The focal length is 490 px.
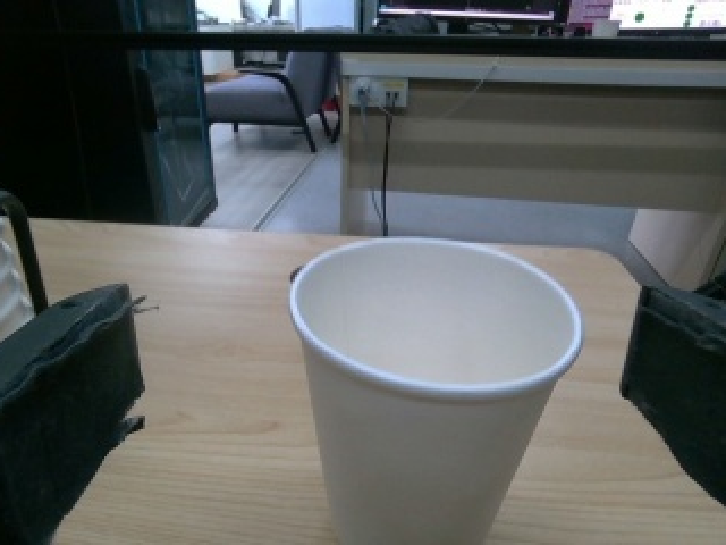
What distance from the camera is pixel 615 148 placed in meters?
1.499

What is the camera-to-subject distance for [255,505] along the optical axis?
210mm

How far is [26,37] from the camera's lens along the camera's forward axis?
3.725 feet

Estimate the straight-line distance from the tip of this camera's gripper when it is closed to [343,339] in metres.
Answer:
0.077

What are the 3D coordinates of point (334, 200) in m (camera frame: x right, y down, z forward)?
(-0.146, -0.360, 2.487)

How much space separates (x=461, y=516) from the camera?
15.5 centimetres

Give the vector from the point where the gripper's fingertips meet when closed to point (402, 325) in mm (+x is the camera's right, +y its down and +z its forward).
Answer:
(12, 15, 87)

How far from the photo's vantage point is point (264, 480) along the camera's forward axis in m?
0.221

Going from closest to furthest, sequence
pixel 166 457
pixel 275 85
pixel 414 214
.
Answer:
pixel 166 457 → pixel 414 214 → pixel 275 85

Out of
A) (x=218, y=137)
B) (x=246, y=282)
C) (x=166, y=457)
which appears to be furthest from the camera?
(x=218, y=137)

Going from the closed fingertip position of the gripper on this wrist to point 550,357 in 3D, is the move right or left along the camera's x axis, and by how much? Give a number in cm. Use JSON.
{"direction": "right", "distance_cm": 5.5}

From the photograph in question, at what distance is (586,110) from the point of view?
1.455m

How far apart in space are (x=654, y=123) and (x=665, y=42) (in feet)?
1.595

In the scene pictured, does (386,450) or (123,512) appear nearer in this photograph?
(386,450)

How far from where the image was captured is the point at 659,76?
135.8cm

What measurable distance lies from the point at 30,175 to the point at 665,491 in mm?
1558

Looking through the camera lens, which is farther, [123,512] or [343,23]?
[343,23]

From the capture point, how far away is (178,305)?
1.150 ft

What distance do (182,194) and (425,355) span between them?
1781 millimetres

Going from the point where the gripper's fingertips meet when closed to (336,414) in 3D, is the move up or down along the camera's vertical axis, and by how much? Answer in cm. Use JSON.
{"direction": "down", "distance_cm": 3.3}

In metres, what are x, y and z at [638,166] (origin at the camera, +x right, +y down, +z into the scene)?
(0.827, -0.318, 1.517)

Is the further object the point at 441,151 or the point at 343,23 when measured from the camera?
the point at 343,23

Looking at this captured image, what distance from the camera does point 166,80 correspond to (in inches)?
63.95

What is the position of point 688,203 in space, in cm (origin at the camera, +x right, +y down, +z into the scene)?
(99.6, -21.2, 155.2)

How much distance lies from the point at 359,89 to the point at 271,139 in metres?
2.320

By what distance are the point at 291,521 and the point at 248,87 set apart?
326.6 cm
